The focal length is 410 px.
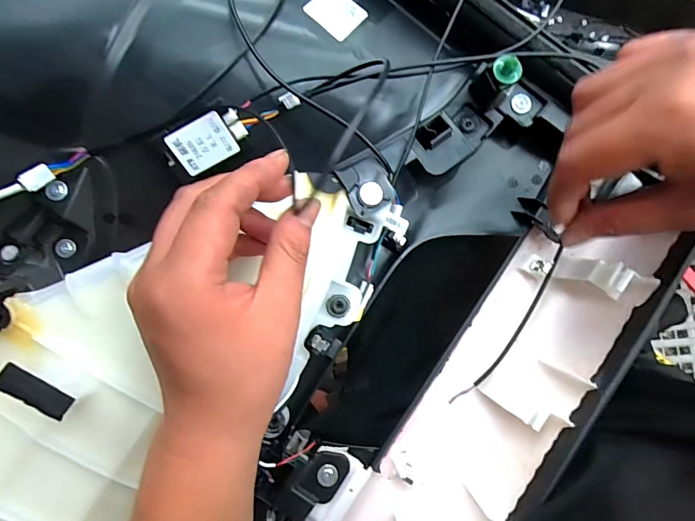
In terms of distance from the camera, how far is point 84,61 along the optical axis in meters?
0.261

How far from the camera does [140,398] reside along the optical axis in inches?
10.18

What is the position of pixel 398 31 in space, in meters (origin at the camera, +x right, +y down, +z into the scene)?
(0.038, -0.172, 0.306)

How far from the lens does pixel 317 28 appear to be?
0.295 m

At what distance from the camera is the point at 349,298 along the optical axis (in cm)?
27.6

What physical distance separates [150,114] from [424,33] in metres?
0.205

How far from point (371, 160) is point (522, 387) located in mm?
180

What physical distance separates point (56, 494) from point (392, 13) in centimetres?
39.6

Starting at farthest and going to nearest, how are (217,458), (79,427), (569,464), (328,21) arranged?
(328,21) → (79,427) → (569,464) → (217,458)

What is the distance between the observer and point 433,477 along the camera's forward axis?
0.908ft

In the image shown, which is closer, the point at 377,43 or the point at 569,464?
the point at 569,464

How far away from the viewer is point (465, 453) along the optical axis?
0.273 metres

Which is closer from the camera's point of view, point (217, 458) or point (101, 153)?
point (217, 458)

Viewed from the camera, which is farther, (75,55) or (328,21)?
(328,21)

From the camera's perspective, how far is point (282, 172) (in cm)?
20.3

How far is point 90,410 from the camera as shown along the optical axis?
0.254 meters

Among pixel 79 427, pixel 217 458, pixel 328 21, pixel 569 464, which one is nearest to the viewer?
pixel 217 458

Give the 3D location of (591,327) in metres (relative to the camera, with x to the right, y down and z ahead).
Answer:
(0.159, 0.044, 0.266)

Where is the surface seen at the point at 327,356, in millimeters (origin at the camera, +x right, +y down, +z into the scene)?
(-14, 66, 280)

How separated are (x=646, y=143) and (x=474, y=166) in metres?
0.140

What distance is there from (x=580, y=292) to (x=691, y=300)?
70.0 centimetres

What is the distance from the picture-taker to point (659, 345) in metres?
0.781

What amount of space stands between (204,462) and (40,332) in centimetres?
14.0
